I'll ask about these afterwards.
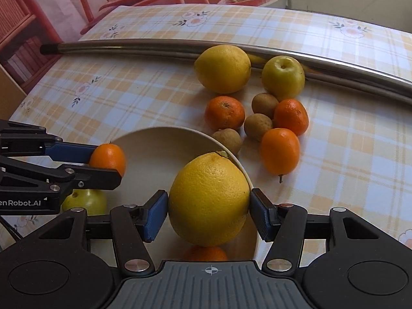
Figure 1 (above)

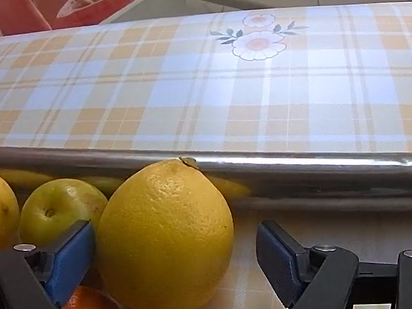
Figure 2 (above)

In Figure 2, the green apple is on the left.
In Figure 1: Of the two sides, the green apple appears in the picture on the right.
